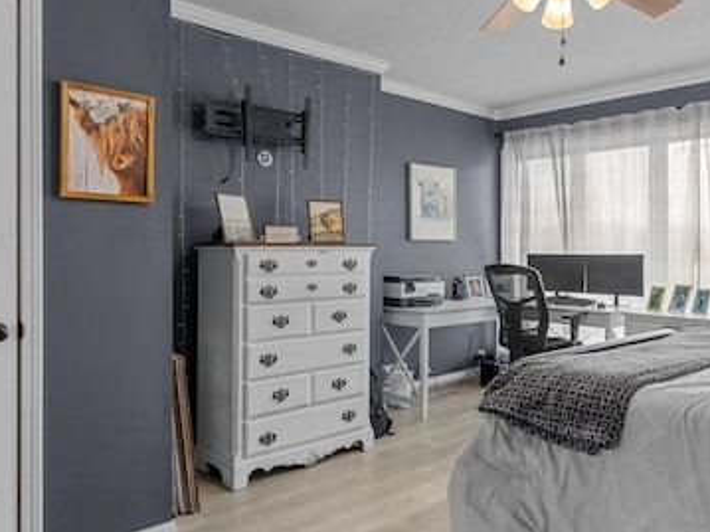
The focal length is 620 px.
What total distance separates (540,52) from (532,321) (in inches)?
74.4

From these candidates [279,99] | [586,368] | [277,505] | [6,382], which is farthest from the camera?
[279,99]

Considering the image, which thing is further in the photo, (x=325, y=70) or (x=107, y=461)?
(x=325, y=70)

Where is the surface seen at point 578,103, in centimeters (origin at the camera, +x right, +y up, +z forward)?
(188, 136, 496)

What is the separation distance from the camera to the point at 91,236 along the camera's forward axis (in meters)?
2.44

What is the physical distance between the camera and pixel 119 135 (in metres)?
2.47

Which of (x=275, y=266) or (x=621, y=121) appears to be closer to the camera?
(x=275, y=266)

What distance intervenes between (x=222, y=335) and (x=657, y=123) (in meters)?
3.43

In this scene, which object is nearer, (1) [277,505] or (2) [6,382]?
(2) [6,382]

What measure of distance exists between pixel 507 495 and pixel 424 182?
140 inches

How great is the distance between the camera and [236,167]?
385 cm

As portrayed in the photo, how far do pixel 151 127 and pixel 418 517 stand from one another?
6.41 ft

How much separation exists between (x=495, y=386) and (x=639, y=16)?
2515 mm

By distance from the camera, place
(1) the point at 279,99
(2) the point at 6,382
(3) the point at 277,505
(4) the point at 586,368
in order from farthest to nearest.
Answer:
(1) the point at 279,99 > (3) the point at 277,505 > (2) the point at 6,382 > (4) the point at 586,368

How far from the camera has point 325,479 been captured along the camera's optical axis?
3226 mm

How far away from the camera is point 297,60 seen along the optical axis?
4.05 metres

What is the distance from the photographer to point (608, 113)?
4760 mm

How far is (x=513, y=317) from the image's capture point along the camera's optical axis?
4.20m

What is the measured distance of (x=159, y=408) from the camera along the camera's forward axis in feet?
8.57

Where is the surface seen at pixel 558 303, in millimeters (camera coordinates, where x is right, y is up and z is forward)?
(1605, -296, 4681)

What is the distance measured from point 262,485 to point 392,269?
2066mm

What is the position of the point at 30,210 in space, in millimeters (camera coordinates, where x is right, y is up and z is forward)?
(-1073, 188, 2279)

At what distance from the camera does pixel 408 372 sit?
4.60m
